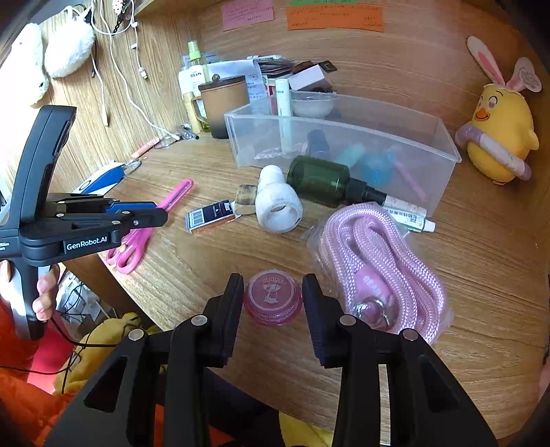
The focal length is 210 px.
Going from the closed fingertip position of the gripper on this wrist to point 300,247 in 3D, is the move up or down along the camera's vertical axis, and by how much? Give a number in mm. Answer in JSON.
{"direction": "up", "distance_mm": 21}

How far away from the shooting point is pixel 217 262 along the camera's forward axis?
0.560ft

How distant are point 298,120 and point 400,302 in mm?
177

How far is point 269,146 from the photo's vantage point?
9.17 inches

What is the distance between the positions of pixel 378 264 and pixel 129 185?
14.85 inches

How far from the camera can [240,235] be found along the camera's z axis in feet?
0.622

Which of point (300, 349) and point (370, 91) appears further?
point (370, 91)

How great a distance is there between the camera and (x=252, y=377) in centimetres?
10.4

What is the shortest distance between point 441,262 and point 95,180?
1.676 feet

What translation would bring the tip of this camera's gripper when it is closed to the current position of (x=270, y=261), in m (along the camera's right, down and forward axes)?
(-0.002, -0.011, 0.036)

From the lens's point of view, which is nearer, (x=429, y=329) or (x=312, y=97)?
(x=429, y=329)

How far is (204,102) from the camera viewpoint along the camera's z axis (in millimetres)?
325

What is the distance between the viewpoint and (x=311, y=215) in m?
0.197

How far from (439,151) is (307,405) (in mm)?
208

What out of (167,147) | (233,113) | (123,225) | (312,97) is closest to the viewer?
(123,225)

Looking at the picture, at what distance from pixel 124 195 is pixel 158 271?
0.200m

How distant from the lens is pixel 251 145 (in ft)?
0.807

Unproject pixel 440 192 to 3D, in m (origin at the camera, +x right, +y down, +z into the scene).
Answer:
(0.157, -0.034, 0.149)

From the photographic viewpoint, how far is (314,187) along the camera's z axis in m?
0.189

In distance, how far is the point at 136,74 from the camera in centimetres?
30.5

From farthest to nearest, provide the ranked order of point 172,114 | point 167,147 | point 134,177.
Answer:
1. point 172,114
2. point 167,147
3. point 134,177

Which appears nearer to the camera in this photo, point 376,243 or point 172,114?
point 376,243

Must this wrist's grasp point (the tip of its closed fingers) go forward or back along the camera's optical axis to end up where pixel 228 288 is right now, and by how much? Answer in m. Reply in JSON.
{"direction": "back", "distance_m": 0.027}

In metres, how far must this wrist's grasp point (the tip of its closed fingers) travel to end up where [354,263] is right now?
0.055

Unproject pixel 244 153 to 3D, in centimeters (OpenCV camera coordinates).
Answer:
(-3.4, -9.7, 26.1)

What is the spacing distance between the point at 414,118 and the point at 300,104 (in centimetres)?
18.9

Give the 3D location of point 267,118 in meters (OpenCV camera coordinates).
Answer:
(-0.003, -0.115, 0.203)
